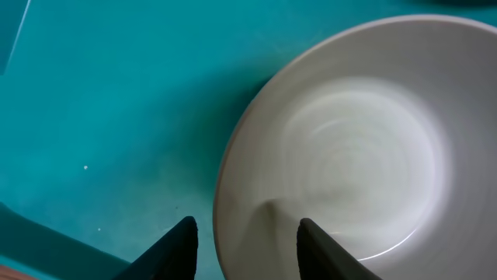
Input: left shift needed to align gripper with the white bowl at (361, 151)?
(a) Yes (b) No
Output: (b)
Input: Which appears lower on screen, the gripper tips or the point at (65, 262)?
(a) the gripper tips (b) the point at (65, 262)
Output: (b)
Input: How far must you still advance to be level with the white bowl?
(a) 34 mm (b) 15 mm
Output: (a)
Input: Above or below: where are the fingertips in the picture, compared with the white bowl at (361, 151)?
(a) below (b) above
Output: (a)
